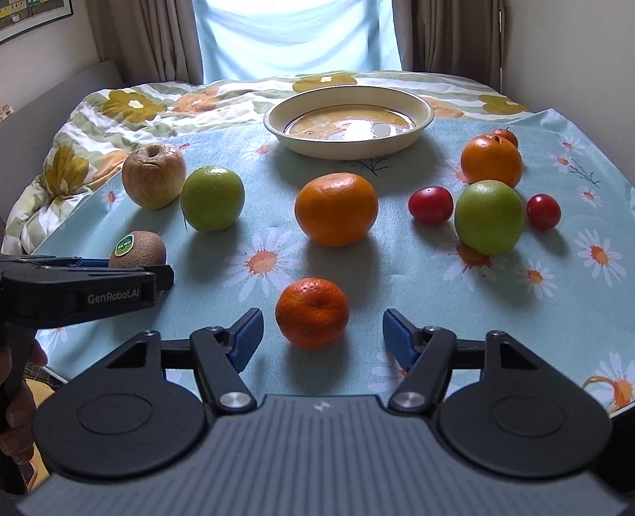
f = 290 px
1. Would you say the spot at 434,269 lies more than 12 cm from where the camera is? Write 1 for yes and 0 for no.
1
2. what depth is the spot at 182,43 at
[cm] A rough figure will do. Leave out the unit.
124
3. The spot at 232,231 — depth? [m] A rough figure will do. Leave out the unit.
0.24
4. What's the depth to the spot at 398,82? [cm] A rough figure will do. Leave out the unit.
103
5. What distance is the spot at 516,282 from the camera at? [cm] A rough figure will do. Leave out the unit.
17
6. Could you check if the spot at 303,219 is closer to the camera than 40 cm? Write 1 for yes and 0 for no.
1
